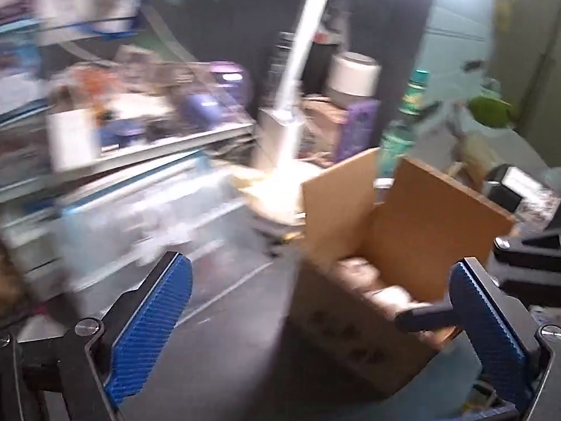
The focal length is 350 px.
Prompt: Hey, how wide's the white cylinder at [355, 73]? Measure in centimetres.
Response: 9.3 centimetres.

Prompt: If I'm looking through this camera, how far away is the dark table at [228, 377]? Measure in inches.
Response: 11.8 inches.

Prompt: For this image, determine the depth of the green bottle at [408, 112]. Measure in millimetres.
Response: 547 millimetres.

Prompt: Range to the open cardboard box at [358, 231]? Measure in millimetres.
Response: 414 millimetres.

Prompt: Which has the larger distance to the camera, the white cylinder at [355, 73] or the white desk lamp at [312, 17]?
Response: The white cylinder.

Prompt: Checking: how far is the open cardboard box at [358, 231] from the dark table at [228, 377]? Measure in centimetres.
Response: 22.8 centimetres.

